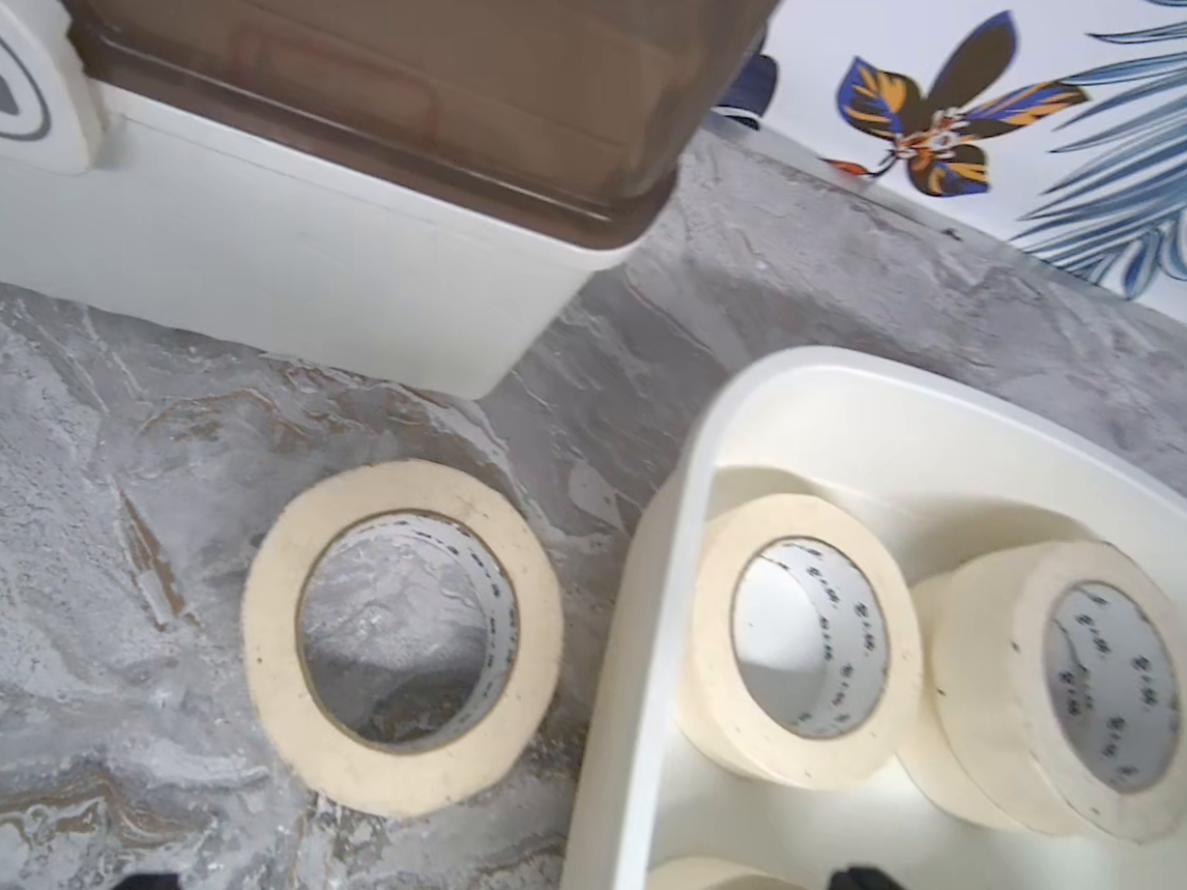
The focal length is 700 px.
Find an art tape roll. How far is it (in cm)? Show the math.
Pixel: (827, 738)
Edges: (786, 783), (826, 502)
Apparent span = √((826 − 786)² + (783 − 502)²) = 284 px
Real span ≈ 11.6 cm
Depth = focal length × real span / apparent span = 700 × 11.6 / 284 = 28.6 cm
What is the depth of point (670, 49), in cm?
14.7
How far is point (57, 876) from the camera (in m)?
0.227
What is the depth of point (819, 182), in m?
0.418
